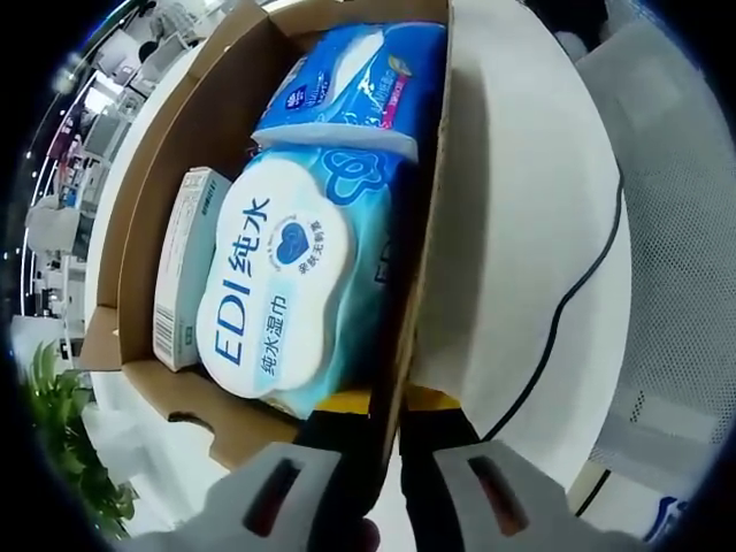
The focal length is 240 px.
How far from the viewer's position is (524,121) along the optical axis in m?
0.14

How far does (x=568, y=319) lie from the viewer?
12.1 cm

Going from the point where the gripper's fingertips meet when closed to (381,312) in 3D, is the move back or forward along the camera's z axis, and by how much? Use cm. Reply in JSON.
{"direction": "back", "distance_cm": 1.9}

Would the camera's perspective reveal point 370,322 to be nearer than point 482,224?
Yes

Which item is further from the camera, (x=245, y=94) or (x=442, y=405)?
(x=245, y=94)

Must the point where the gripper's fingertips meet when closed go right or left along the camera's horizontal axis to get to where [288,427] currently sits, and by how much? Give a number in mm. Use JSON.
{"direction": "left", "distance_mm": 38}

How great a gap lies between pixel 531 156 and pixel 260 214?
0.577 ft

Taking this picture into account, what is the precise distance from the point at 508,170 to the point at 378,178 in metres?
0.10

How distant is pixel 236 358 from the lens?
0.09m

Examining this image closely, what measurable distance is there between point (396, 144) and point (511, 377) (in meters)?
0.14

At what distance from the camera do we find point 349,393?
0.09 m

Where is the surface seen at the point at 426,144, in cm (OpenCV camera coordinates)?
(2.1, -6.6, 10.5)

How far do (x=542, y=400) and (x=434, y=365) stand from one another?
0.08 metres

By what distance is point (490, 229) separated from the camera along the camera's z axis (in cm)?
13.6

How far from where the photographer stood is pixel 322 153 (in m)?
0.10

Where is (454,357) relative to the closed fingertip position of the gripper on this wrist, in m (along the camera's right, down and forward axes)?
(0.045, -0.006, 0.008)

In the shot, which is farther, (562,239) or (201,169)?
(562,239)

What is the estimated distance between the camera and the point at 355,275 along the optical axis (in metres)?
0.09

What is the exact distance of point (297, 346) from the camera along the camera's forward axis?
84mm

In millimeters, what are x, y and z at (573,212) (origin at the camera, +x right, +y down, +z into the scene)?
(134, -47, 126)

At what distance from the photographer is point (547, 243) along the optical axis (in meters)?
0.13

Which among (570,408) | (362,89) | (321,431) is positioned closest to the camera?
(321,431)

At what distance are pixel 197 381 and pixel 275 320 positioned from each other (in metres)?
0.07

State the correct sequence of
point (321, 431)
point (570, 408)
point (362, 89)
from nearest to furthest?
point (321, 431)
point (362, 89)
point (570, 408)

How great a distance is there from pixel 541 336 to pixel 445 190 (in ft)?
0.36

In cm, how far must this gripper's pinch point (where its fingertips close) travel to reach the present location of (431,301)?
5.1

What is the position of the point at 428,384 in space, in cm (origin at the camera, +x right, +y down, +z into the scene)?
(2.7, 6.2, 13.3)
